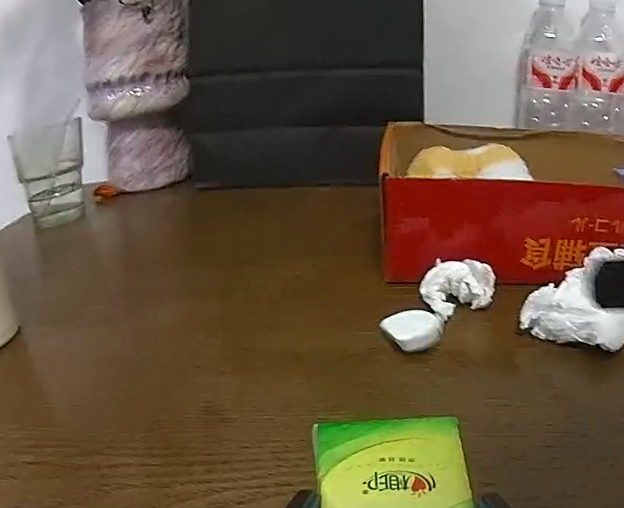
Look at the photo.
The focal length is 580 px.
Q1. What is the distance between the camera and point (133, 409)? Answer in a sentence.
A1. The range from the camera to point (133, 409) is 25.6 cm.

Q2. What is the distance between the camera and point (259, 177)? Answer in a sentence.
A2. The range from the camera to point (259, 177) is 61.9 cm.

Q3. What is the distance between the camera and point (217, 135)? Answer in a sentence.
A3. The range from the camera to point (217, 135) is 61.6 cm.

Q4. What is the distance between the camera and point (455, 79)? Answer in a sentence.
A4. The range from the camera to point (455, 79) is 65.6 cm.

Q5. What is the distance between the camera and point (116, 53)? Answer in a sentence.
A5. The range from the camera to point (116, 53) is 59.0 cm.

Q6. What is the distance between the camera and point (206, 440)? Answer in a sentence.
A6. The range from the camera to point (206, 440) is 23.1 cm.

